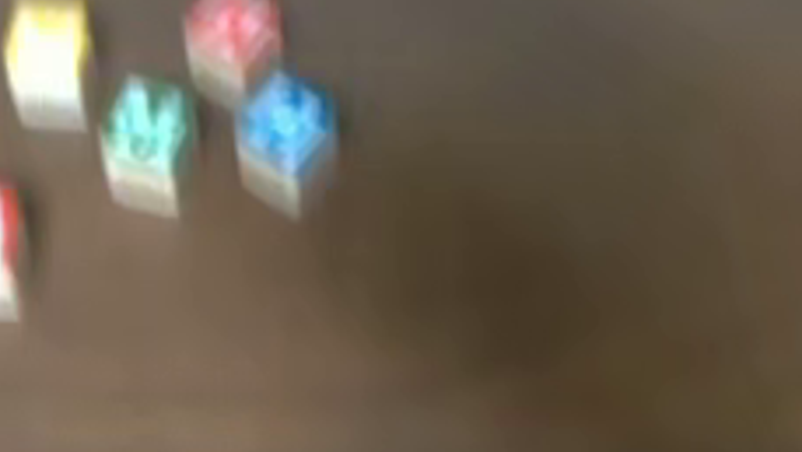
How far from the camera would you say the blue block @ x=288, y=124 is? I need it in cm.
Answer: ~44.6 centimeters
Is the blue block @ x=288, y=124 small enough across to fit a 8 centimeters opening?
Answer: yes
